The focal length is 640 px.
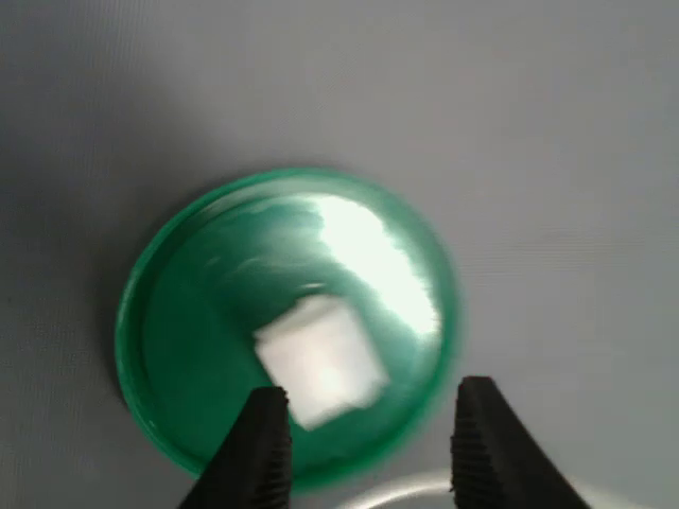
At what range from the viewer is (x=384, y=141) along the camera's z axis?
0.548 ft

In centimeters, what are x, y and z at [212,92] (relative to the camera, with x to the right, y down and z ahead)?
(-3.1, -3.9, 15.7)

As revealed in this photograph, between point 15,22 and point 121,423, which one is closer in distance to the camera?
point 15,22

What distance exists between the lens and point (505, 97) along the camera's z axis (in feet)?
0.553

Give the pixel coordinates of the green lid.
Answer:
[192,339]

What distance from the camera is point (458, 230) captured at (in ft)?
0.581

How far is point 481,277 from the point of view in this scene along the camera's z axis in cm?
18.2

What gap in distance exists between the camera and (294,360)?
17.7 cm

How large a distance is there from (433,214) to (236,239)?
0.053 metres

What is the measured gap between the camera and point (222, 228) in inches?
6.57

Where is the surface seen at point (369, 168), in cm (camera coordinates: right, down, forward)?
(0.8, -2.2, 16.8)

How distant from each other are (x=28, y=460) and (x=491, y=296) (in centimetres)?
13.5

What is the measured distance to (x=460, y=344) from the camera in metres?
0.186

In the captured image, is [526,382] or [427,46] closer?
[427,46]

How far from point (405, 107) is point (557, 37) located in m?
0.043

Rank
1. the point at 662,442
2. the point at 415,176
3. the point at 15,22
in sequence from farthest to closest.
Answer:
1. the point at 662,442
2. the point at 415,176
3. the point at 15,22

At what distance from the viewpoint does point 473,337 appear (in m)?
0.187
